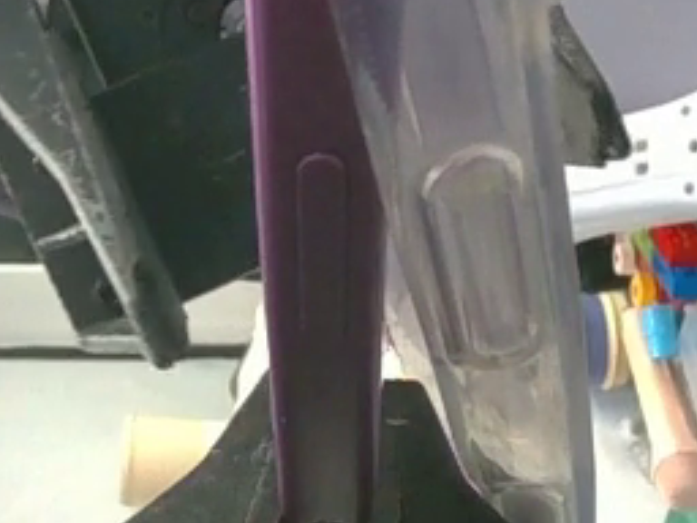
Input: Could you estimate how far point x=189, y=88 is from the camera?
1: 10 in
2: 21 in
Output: 1
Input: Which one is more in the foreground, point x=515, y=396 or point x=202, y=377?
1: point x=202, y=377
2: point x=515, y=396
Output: 2
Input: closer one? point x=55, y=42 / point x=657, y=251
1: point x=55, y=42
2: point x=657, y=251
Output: 1
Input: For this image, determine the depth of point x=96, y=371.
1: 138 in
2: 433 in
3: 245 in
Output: 1
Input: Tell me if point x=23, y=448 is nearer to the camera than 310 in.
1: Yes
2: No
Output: 1
